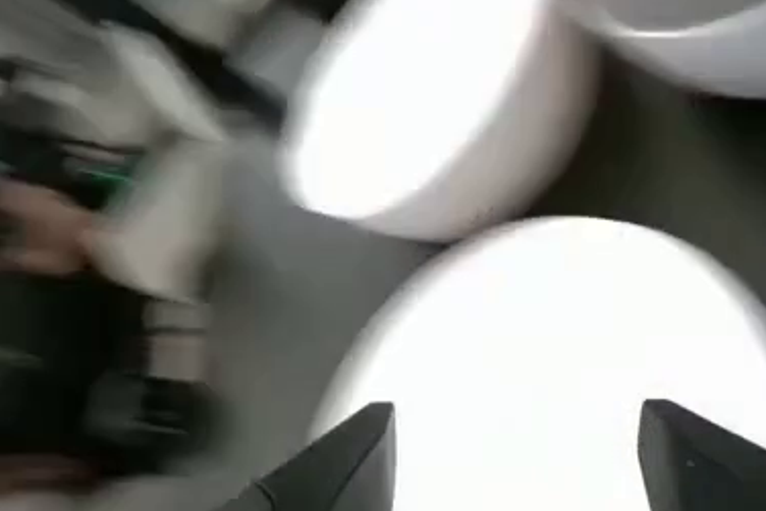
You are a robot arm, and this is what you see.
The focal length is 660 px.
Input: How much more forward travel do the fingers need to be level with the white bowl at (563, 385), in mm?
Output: 121 mm
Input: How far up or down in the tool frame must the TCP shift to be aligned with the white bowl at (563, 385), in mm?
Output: down by 53 mm
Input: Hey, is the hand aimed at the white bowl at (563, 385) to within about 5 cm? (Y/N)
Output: N
